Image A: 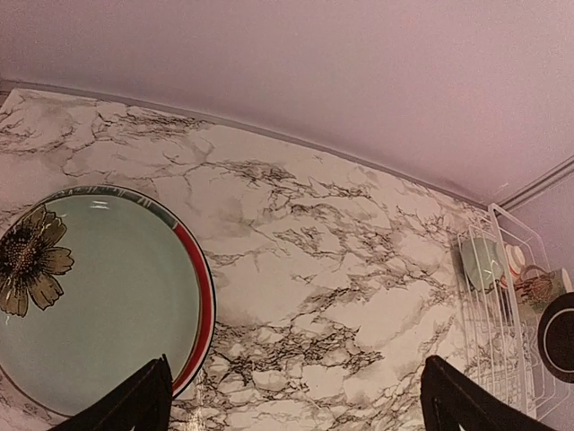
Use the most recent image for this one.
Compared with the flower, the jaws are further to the right in the image.
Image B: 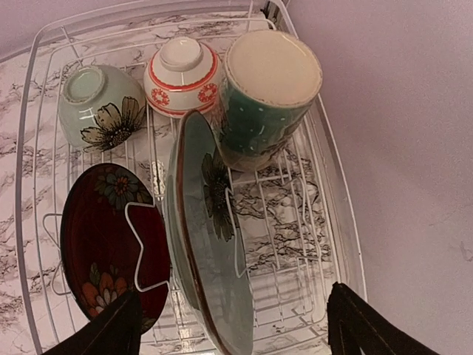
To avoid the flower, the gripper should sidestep right.
